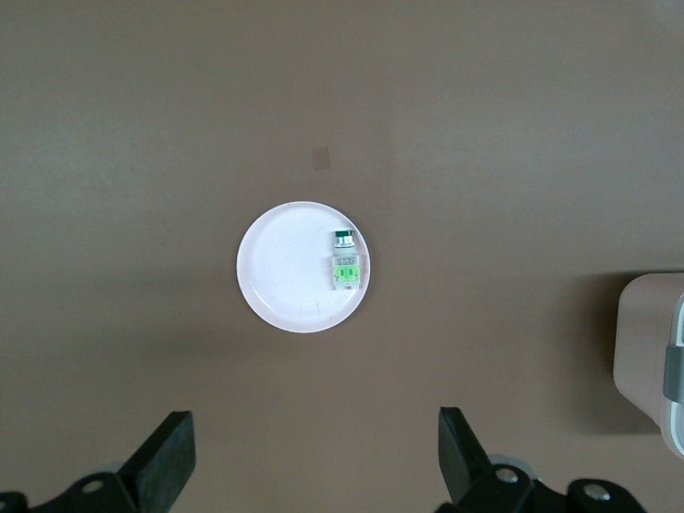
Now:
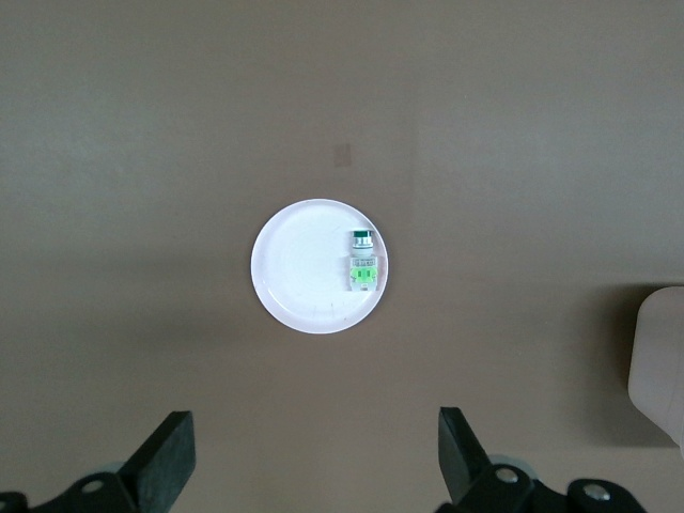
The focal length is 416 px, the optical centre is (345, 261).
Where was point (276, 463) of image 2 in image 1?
[270, 462]
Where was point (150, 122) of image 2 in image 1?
[135, 134]
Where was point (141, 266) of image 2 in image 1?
[131, 273]
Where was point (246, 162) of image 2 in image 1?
[228, 169]
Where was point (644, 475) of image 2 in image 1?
[635, 461]
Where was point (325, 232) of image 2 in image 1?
[308, 233]
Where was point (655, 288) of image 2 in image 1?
[635, 275]
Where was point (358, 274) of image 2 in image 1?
[341, 272]
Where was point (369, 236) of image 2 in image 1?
[350, 236]
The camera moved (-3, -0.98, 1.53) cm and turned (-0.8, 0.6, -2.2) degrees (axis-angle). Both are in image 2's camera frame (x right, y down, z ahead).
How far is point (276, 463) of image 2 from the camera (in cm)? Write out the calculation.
In image 1: (270, 462)
Lens distortion: small
With the camera's turn undone = (270, 462) rotated by (0.8, -0.6, 2.2) degrees = (258, 452)
Parallax in x = 258 - 276 = -18 px
Pixels from centre = 258 - 345 = -87 px
Depth = (focal length · move right - pixels from centre · move ahead) / parallax = (416 · (-3) - (-87) · 1.53) / (-18) = (-1248 - (-133.11)) / (-18) = -1114.89 / (-18) = 61.9 cm
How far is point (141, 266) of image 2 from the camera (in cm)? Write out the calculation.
In image 1: (131, 273)
Lens distortion: small
With the camera's turn undone = (131, 273) rotated by (0.8, -0.6, 2.2) degrees = (125, 259)
Parallax in x = 125 - 141 = -16 px
Pixels from centre = 125 - 345 = -220 px
Depth = (focal length · move right - pixels from centre · move ahead) / parallax = (416 · (-3) - (-220) · 1.53) / (-16) = (-1248 - (-336.6)) / (-16) = -911.4 / (-16) = 57.0 cm
